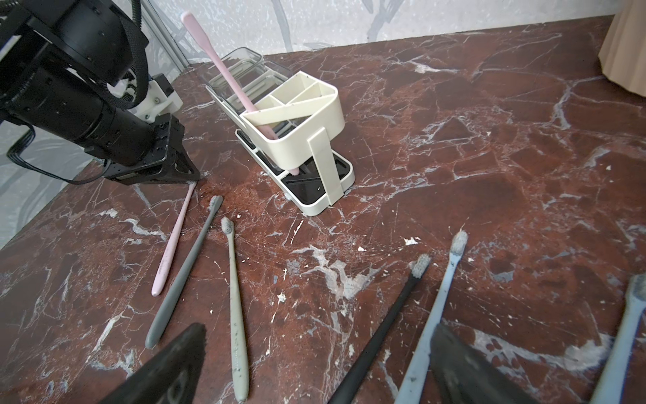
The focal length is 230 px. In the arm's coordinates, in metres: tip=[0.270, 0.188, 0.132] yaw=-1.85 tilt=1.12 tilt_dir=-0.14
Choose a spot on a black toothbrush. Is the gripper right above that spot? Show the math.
Black toothbrush: at (351, 383)
Where the gripper would land: (356, 358)
Gap right in the picture: about -0.006 m
Gap up in the picture: about -0.015 m
Picture right, in the arm's axes = (cos(yaw), sin(yaw)) = (cos(-1.85), sin(-1.85)) = (-0.276, -0.961)
Picture up, in the arm's axes = (-sin(yaw), cos(yaw)) = (0.961, -0.276)
Move = gap right * picture right + gap up * picture up = -0.006 * (-0.276, -0.961) + (-0.015) * (0.961, -0.276) = (-0.013, 0.010) m
Goal = tip + move = (0.270, 0.188) + (-0.013, 0.010) = (0.257, 0.198) m
Distance to move = sqrt((-0.013)^2 + 0.010^2) = 0.016 m
Lined up (within 0.02 m)? 0.016 < 0.02, so yes
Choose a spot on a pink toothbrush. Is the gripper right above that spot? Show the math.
Pink toothbrush: at (169, 253)
Where the gripper would land: (356, 358)
Gap right in the picture: about -0.237 m
Gap up in the picture: about 0.113 m
Picture right, in the arm's axes = (cos(yaw), sin(yaw)) = (cos(-1.85), sin(-1.85)) = (-0.276, -0.961)
Picture up, in the arm's axes = (-sin(yaw), cos(yaw)) = (0.961, -0.276)
Move = gap right * picture right + gap up * picture up = -0.237 * (-0.276, -0.961) + 0.113 * (0.961, -0.276) = (0.174, 0.197) m
Goal = tip + move = (0.270, 0.188) + (0.174, 0.197) = (0.444, 0.385) m
Distance to move = sqrt(0.174^2 + 0.197^2) = 0.263 m
Lined up (within 0.02 m)? 0.263 >= 0.02, so no
